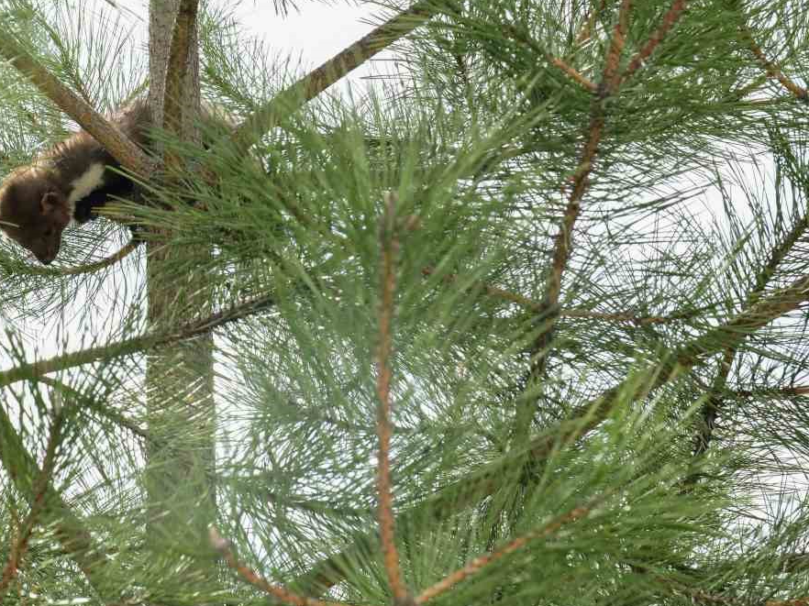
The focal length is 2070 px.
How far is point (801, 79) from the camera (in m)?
2.654
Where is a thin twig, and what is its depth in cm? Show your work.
Position in the image: (383, 403)
Opposite edges: (386, 195), (395, 603)
Apparent span = √((395 − 386)² + (603 − 195)²) = 408 px
Physical span ≈ 36.2 cm
Depth = focal length × physical span ÷ apparent span = 2070 × 36.2 ÷ 408 = 183.7 cm
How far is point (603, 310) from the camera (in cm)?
266.6
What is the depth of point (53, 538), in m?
2.228
